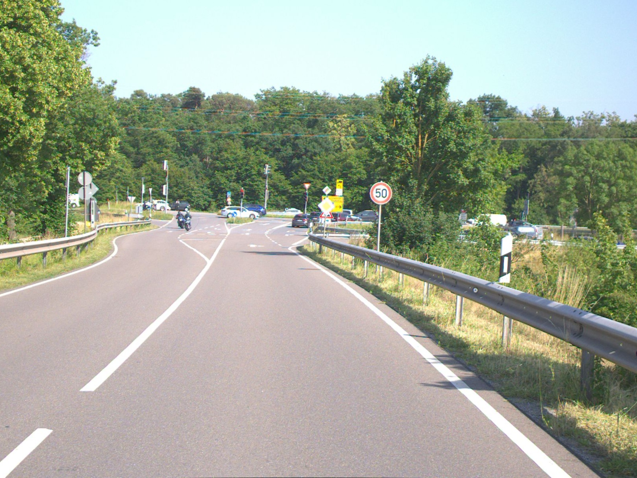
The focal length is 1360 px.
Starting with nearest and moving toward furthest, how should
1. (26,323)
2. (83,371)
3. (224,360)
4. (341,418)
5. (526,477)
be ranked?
1. (526,477)
2. (341,418)
3. (83,371)
4. (224,360)
5. (26,323)

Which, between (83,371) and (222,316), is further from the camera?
(222,316)

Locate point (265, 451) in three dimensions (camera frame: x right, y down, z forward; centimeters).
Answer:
(-34, 136, 879)

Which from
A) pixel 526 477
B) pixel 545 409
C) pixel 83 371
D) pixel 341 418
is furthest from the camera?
pixel 83 371

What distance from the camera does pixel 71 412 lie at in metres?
10.3

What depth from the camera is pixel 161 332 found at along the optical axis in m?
17.3

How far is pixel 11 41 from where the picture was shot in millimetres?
35674

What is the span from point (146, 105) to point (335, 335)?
3659 cm

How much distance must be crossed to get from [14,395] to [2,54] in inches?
1054

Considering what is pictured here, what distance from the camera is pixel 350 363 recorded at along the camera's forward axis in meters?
14.0

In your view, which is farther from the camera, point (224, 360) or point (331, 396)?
point (224, 360)

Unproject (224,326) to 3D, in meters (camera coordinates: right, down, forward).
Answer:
(-1.26, 1.17, 18.32)

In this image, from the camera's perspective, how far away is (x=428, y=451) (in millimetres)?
8790

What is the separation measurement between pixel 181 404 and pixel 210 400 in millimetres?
438

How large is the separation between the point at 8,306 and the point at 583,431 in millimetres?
13692

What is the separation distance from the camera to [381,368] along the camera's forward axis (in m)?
13.4

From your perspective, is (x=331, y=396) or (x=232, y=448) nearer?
(x=232, y=448)

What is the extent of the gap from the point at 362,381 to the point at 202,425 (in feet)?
9.82

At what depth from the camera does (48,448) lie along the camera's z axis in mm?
8770

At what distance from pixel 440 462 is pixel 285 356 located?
6.17 metres

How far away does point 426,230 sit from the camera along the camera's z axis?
4729cm

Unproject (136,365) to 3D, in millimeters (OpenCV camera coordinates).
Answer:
(-1804, 1248, 13522)

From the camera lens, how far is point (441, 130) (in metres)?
49.5
